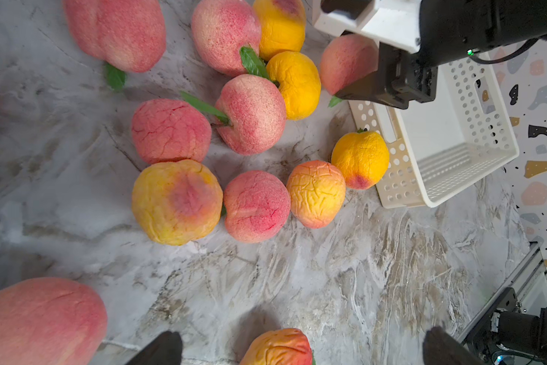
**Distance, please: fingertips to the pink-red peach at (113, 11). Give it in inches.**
10.0 inches.

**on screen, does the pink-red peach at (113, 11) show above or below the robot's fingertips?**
Above.

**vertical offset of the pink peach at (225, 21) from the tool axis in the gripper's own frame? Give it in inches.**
Up by 4.8 inches.

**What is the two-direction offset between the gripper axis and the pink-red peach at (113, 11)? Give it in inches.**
Left by 5.7 inches, up by 4.8 inches.

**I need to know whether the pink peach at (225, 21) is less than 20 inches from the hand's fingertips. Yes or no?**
Yes.

